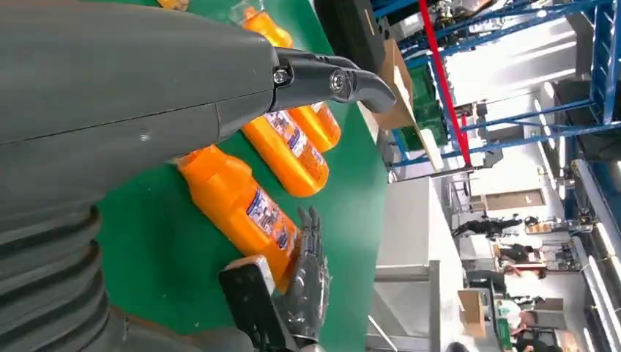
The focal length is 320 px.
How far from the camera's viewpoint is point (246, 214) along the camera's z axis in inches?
14.67

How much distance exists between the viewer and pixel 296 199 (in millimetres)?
565

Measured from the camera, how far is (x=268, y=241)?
0.391m

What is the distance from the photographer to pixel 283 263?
0.406m

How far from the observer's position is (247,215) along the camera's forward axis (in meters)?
0.373
